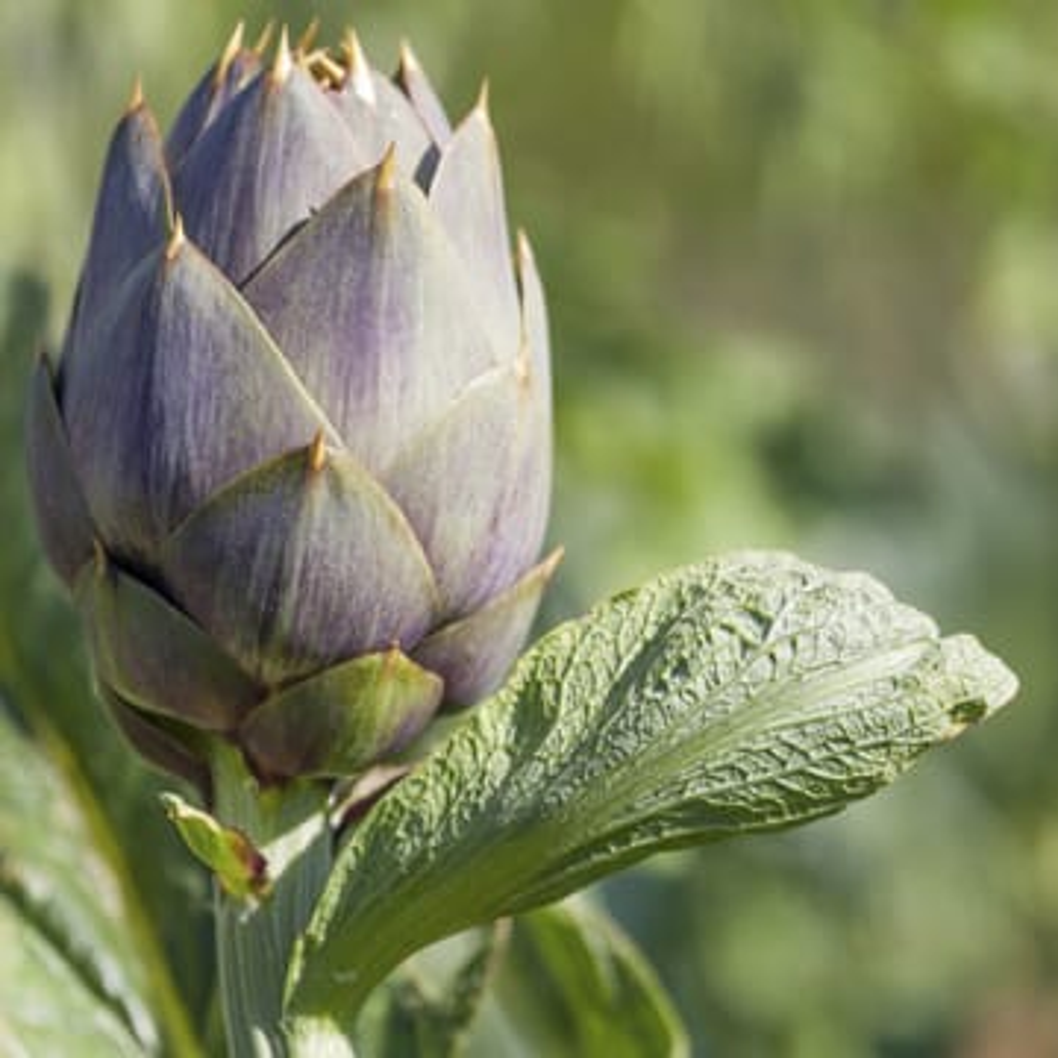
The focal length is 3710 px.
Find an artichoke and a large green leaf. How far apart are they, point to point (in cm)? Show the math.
Artichoke: at (298, 415), depth ≈ 53.0 cm
Large green leaf: at (648, 753), depth ≈ 54.8 cm
Gap across the image ≈ 7.0 cm
Depth gap = 54.8 − 53.0 = 1.8 cm
Distance = √(gap across the image² + depth gap²) = √(7.0² + 1.8²) = 7.2 cm
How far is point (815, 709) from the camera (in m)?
0.54
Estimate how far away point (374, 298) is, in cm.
53.3
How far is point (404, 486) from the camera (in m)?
0.54
